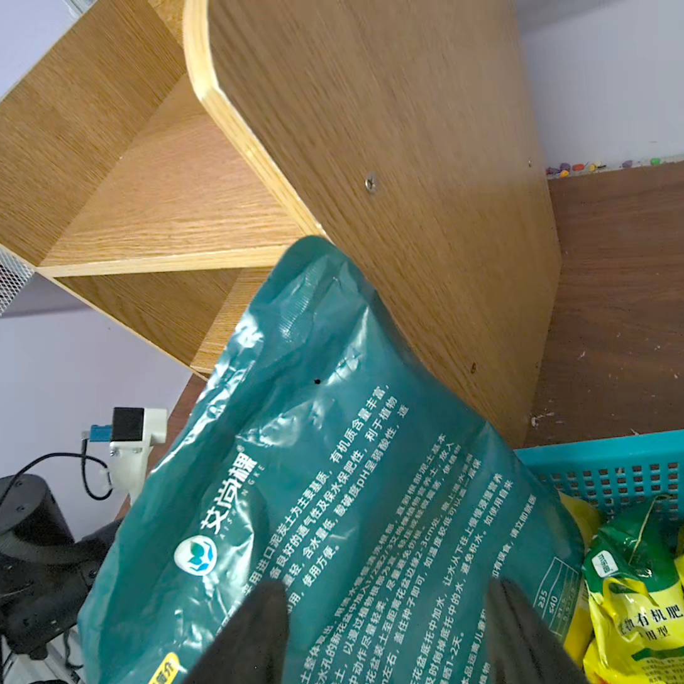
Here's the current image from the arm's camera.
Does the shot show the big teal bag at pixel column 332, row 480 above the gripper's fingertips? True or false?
true
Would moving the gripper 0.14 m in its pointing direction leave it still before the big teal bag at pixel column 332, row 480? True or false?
false
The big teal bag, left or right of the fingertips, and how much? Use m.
0.021 m left
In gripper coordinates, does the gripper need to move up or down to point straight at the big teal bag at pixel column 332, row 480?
down
